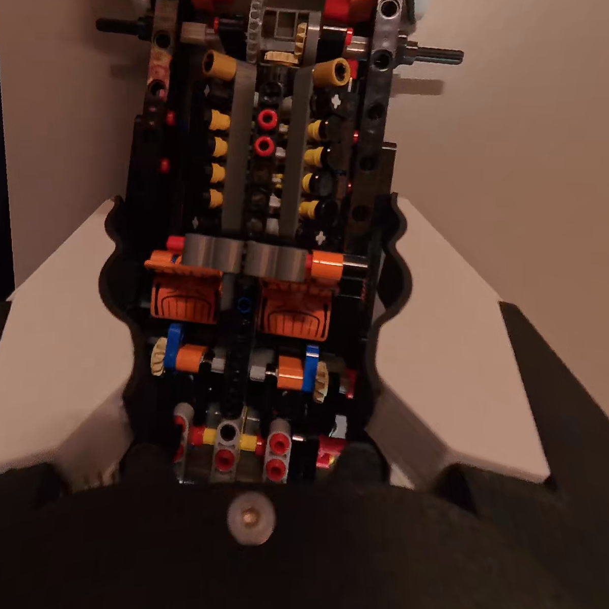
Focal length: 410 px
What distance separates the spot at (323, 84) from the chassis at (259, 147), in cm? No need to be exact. 3
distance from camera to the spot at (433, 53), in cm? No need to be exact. 13
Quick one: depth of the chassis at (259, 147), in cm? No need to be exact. 12
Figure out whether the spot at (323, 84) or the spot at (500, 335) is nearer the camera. spot at (500, 335)
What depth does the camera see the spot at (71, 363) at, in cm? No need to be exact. 7
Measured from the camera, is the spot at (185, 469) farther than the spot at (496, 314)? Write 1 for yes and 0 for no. 1
